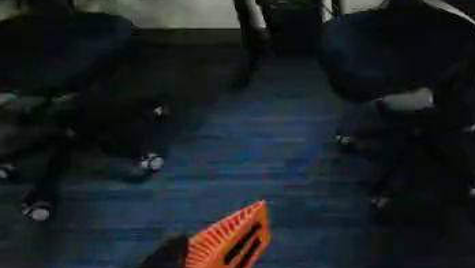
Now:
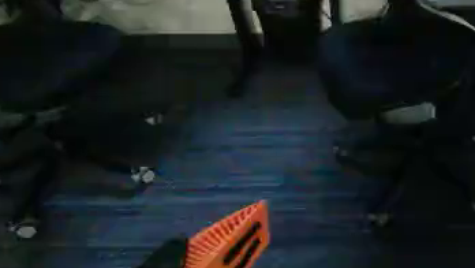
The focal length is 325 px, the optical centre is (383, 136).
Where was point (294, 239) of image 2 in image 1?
[296, 222]
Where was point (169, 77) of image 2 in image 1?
[175, 69]
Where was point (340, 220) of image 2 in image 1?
[342, 204]
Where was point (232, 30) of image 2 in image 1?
[236, 25]
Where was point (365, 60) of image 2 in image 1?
[366, 48]
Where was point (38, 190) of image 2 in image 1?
[51, 175]
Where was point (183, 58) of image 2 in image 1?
[188, 51]
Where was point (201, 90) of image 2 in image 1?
[206, 82]
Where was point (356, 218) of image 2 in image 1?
[357, 201]
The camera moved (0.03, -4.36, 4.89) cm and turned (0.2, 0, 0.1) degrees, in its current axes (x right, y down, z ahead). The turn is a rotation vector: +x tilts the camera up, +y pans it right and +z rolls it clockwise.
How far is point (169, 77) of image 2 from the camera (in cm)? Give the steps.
In image 1: (175, 69)
Lens distortion: small
Without the rotation = (175, 69) rotated by (-0.2, 0, -0.1) degrees = (175, 71)
Disparity in x = 175 − 169 = 6 px, too small to triangulate
Depth ≈ 185.0 cm
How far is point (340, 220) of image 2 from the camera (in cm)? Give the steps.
In image 1: (342, 204)
Lens distortion: small
Without the rotation = (342, 204) rotated by (-0.2, 0, -0.1) degrees = (342, 205)
Disparity in y = 205 − 220 = -15 px
Pixels from centre = 205 − 136 = 69 px
Depth = (focal length × move down − pixels from centre × move ahead) / disparity = (325 × (-4.36) − 69 × 4.89) / (-15) = (-1417 − 337.41) / (-15) = -1754.41 / (-15) = 117.0 cm
